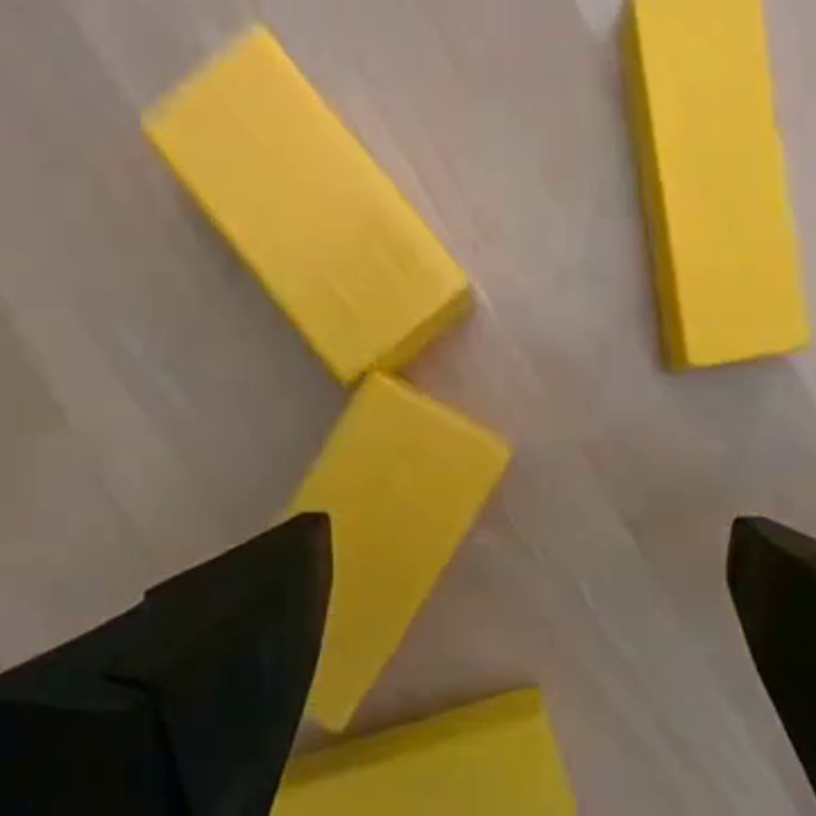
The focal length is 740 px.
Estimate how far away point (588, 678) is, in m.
0.161
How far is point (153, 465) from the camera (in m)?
0.163
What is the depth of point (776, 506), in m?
0.158
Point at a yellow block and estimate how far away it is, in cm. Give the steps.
Pixel: (347, 259)
Edges: (246, 259), (371, 161)
Span in pixels = √((371 − 246)² + (259 − 161)²) = 159 px
Actual span ≈ 2.8 cm
Distance from the camera = focal length × actual span ÷ span in pixels = 740 × 2.8 ÷ 159 = 13.0 cm
